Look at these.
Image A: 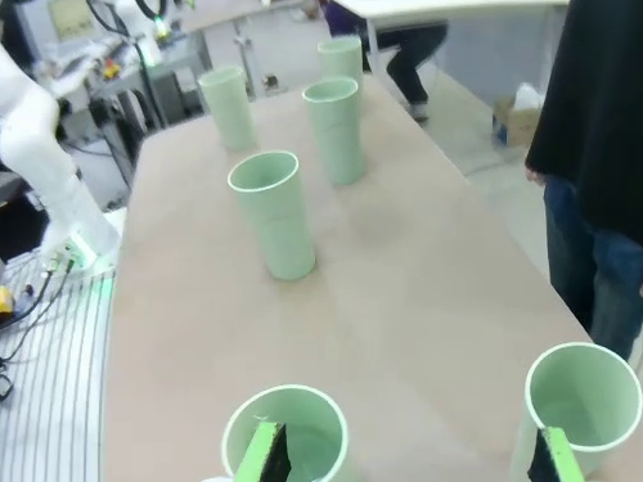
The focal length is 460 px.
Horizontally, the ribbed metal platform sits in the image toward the left.
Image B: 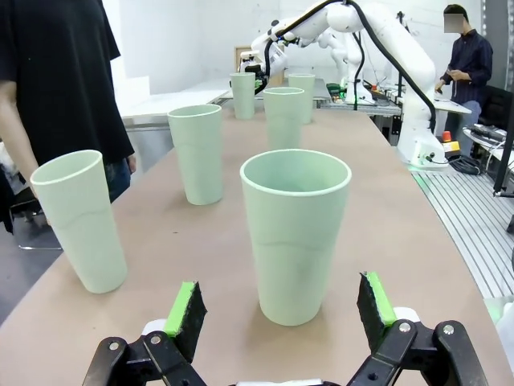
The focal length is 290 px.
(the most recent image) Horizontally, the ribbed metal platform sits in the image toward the right.
